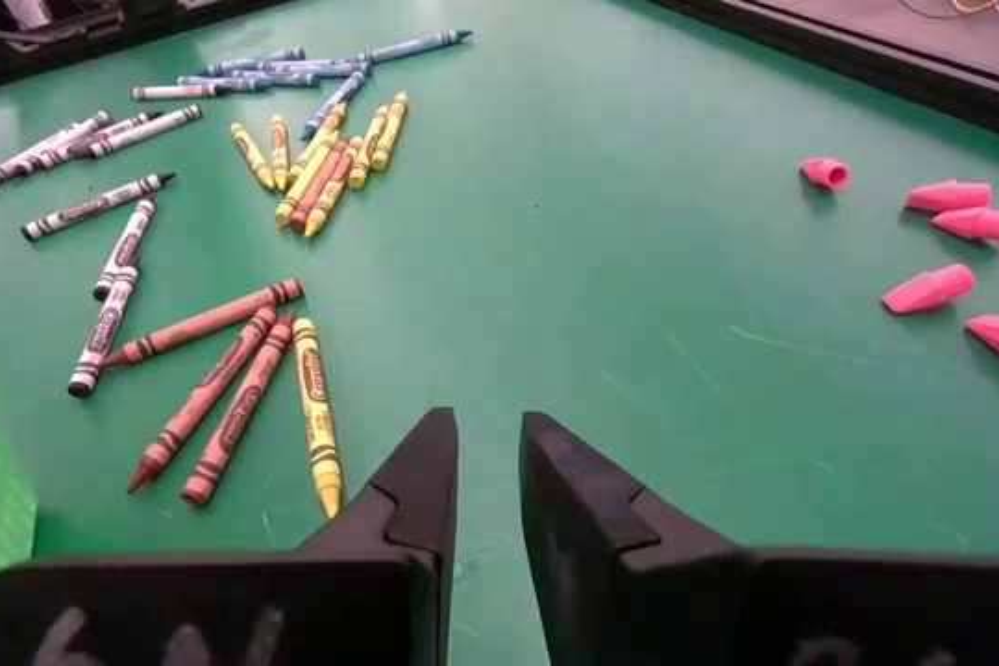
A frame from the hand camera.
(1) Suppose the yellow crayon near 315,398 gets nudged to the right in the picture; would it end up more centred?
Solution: yes
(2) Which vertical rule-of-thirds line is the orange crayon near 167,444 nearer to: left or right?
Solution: left
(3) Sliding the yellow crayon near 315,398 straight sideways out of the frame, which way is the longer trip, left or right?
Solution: right
